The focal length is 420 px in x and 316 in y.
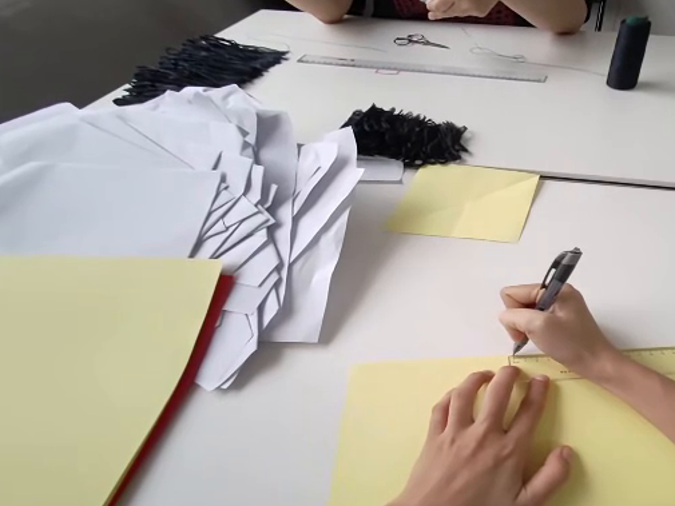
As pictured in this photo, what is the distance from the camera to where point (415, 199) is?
0.524 m

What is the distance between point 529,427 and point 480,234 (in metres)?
0.276

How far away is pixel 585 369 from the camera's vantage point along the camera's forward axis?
0.827ft

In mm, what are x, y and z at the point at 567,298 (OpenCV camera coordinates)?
(156, 38, 275)

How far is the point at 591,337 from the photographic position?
0.848 ft

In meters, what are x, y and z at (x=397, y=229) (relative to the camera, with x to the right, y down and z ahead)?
(0.062, -0.035, 0.487)

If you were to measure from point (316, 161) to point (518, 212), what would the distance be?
0.709 feet

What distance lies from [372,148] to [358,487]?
0.487 meters

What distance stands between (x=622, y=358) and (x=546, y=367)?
0.072 metres

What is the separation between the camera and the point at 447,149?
1.847 feet

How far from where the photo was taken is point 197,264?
0.489 meters

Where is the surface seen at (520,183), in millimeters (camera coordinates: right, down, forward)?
(207, -118, 499)

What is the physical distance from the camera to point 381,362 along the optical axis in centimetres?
36.6

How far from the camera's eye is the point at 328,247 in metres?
0.454

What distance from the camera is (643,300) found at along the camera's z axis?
323 mm

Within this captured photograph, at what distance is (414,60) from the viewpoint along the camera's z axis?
810 millimetres

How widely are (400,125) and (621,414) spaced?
0.528 metres
